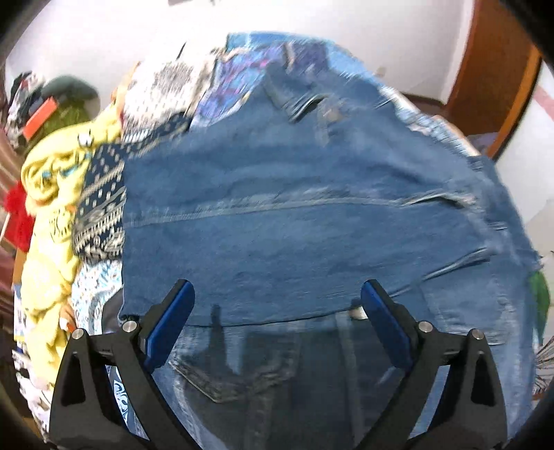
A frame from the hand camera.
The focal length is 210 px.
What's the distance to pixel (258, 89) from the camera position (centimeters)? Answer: 23.0
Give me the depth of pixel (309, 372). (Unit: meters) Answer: 0.109
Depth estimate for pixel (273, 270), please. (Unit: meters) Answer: 0.159
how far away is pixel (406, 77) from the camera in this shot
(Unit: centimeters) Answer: 124.8
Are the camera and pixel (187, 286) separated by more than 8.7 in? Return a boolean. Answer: False
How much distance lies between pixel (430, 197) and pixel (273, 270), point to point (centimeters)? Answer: 17.9
